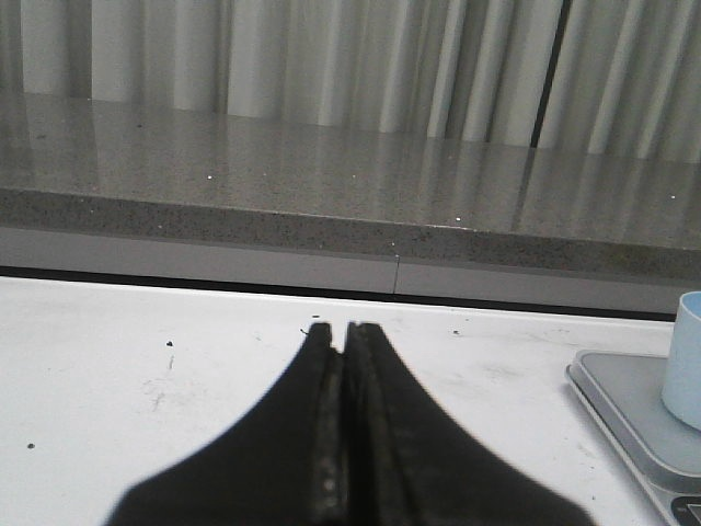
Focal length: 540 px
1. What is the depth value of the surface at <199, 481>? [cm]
About 6.0 cm.
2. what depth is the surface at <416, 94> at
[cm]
About 120.6 cm.
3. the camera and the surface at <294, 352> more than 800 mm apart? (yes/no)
No.
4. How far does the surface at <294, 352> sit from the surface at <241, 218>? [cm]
About 15.8 cm.
